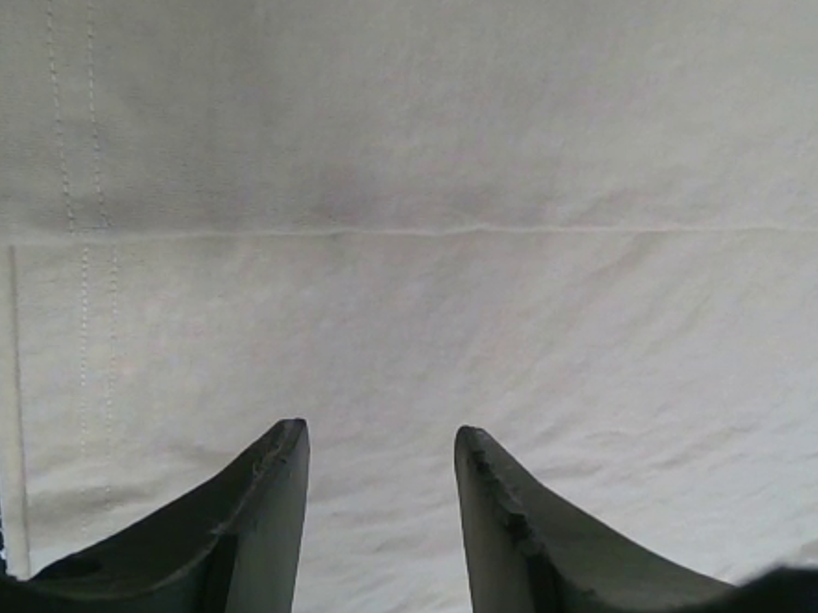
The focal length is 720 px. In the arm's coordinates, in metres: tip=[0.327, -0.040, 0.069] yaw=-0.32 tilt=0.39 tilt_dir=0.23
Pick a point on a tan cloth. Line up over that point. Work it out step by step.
Tan cloth: pixel (599, 180)
Where the gripper would land: (312, 289)
Offset right in the image ≈ 0.081 m
Offset up in the image ≈ 0.022 m
Image right, in the arm's axes = (cos(yaw), sin(yaw)) = (cos(-0.32), sin(-0.32)) = (0.949, -0.315)
Image up, in the arm's axes = (-sin(yaw), cos(yaw)) = (0.315, 0.949)
Move = offset right * image right + offset up * image up = 0.081 * (0.949, -0.315) + 0.022 * (0.315, 0.949) = (0.084, -0.005) m
Target = tip + move = (0.327, -0.040) + (0.084, -0.005) = (0.411, -0.045) m
Length of the move = sqrt(0.084^2 + (-0.005)^2) = 0.084 m
Lined up to begin with (within 0.02 m)? 0.084 >= 0.02, so no
